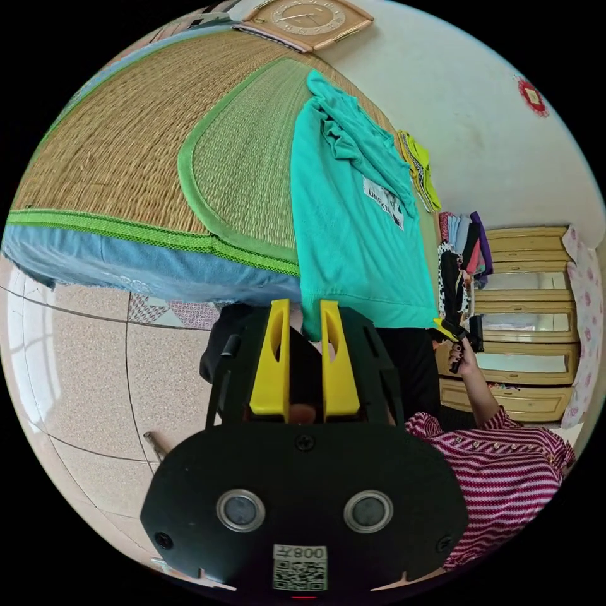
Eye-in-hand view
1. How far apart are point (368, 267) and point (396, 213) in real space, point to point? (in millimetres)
301 mm
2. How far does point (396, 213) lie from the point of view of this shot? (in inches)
16.4 in
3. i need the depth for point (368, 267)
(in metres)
0.257 m
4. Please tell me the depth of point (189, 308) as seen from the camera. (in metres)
0.576 m
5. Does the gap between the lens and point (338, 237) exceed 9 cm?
yes
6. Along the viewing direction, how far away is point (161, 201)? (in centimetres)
10.1 cm
